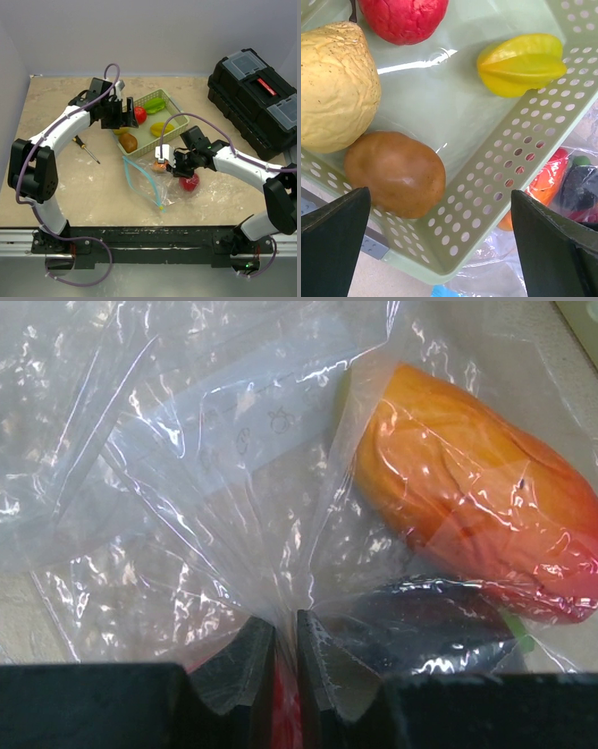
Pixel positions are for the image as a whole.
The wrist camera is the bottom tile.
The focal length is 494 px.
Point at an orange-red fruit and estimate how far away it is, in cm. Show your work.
Location: (486, 509)
Edges: (451, 568), (530, 435)
Apparent size = √((530 − 451)² + (568 − 435)²) = 155 px
Actual size ≈ 4.9 cm
Depth = focal length × actual size / apparent size = 494 × 4.9 / 155 = 15.6 cm
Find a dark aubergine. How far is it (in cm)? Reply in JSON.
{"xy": [422, 628], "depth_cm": 15.0}
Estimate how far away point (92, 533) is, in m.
0.186
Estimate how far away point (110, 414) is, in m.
0.182
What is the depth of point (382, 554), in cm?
18.3
